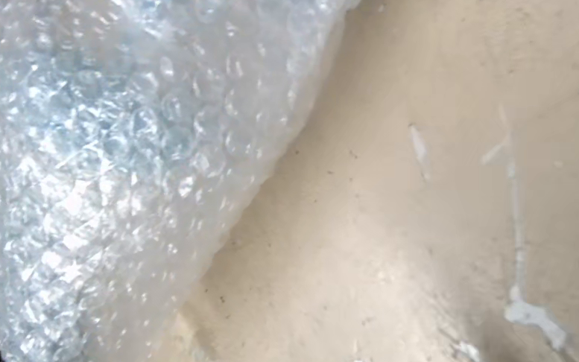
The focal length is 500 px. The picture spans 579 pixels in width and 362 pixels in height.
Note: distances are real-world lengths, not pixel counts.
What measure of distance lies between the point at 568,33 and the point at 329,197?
87 millimetres

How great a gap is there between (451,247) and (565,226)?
0.031 m

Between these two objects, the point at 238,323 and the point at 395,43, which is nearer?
the point at 395,43

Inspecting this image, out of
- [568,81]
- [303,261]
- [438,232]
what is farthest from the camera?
[303,261]

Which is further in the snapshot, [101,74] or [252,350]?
[252,350]

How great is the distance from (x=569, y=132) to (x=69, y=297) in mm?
144

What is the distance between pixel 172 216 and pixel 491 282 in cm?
8.9

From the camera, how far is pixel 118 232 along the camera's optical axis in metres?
0.146

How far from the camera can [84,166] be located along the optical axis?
0.470 ft

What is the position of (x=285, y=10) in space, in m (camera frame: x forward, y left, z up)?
(0.134, 0.001, 0.044)

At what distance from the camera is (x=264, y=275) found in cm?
19.1

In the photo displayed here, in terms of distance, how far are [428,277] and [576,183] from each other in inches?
1.87

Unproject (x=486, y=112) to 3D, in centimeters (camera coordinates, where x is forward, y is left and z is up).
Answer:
(13.8, -5.7, 1.9)

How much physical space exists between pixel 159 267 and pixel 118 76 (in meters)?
0.053

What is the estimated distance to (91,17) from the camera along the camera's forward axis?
0.139 meters

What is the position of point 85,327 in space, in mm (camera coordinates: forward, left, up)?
(157, 59, -39)

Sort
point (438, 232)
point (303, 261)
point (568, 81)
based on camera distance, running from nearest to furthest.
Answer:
point (568, 81), point (438, 232), point (303, 261)

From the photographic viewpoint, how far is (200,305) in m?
0.213

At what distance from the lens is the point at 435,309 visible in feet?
0.471

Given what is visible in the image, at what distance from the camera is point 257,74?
0.138 metres

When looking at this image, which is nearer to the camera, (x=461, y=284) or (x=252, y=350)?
(x=461, y=284)

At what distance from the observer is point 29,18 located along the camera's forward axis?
0.145 meters

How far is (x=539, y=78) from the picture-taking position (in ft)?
0.422
